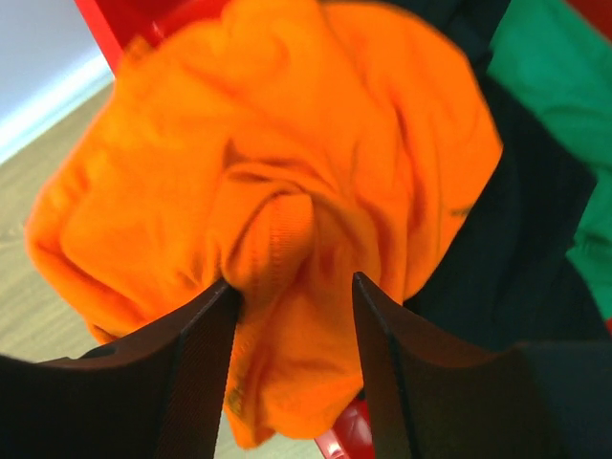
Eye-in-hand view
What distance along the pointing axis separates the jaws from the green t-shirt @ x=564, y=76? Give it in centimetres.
about 14.2 cm
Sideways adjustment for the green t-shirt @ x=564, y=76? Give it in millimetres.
right: 168 mm
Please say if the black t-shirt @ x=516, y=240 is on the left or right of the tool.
right
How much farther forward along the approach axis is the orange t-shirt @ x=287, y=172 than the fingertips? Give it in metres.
about 0.038 m
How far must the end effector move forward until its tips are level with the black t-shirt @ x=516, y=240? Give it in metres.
about 0.048 m
